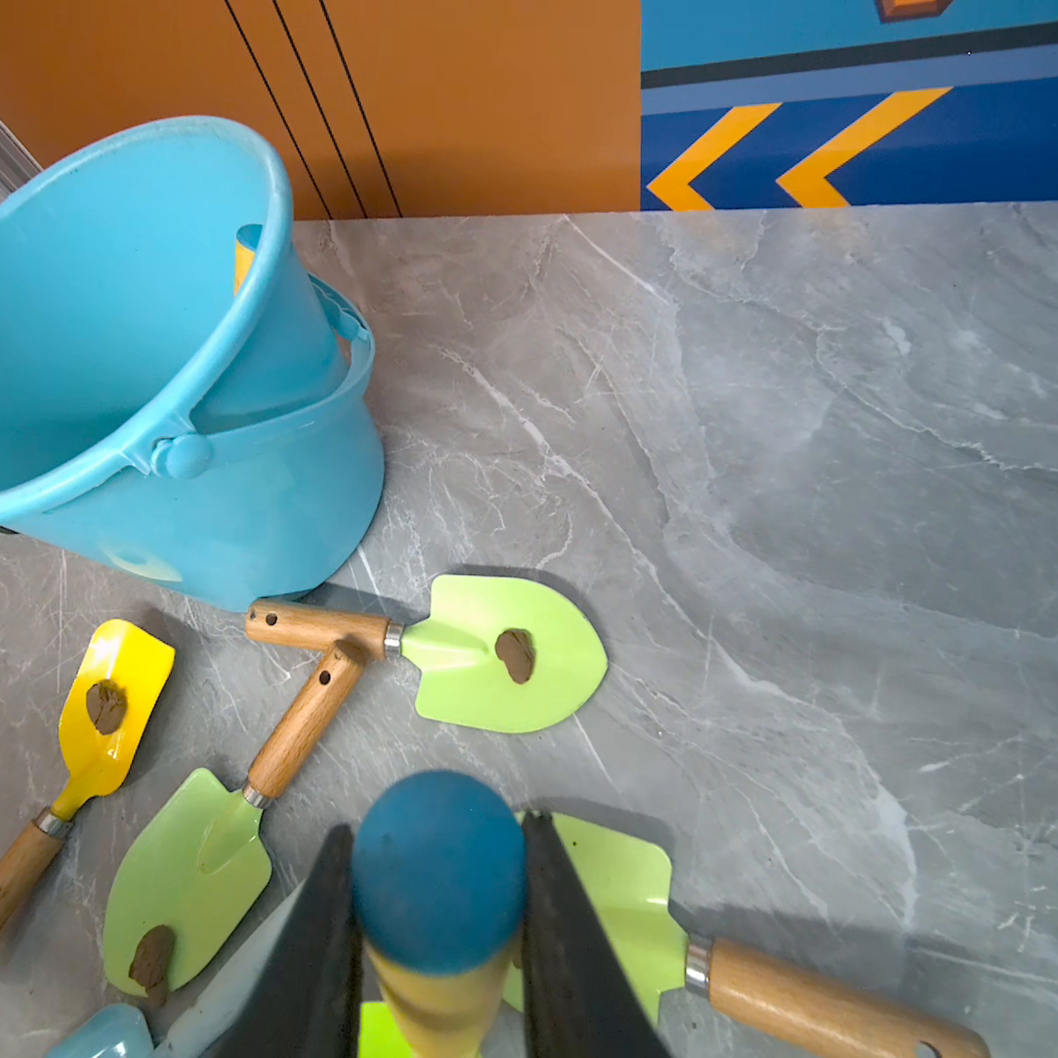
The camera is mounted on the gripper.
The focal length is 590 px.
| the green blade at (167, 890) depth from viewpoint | 12 in |
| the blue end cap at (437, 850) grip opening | 1 in |
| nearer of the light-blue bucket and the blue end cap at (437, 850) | the blue end cap |
